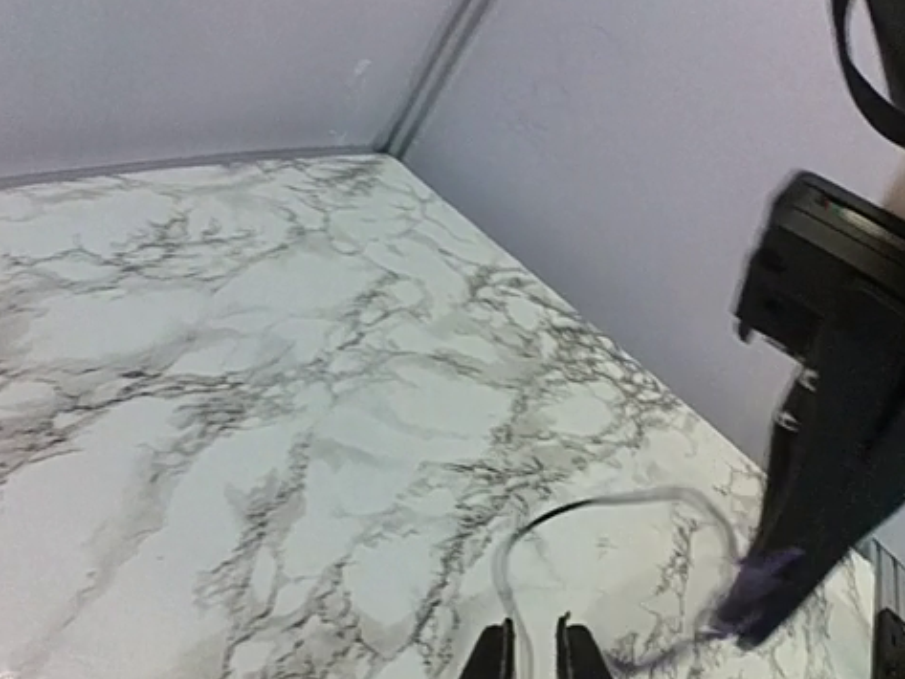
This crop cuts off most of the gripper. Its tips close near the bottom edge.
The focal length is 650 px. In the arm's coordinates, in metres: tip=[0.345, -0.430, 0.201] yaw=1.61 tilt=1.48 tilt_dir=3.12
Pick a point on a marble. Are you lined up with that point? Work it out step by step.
Marble: at (240, 414)
Spot straight below the gripper: below the image
Gap right in the image ≈ -0.078 m
Gap up in the image ≈ 0.203 m
Image right, in the arm's axes = (cos(yaw), sin(yaw)) = (cos(1.61), sin(1.61)) = (-0.039, 0.999)
Image up, in the arm's axes = (-sin(yaw), cos(yaw)) = (-0.999, -0.039)
Move = gap right × image right + gap up × image up = -0.078 × (-0.039, 0.999) + 0.203 × (-0.999, -0.039) = (-0.200, -0.086) m
Goal = tip + move = (0.345, -0.430) + (-0.200, -0.086) = (0.145, -0.516) m
Distance to move = √((-0.200)² + (-0.086)²) = 0.218 m
Lined up (within 0.02 m)? 0.218 ≥ 0.02, so no
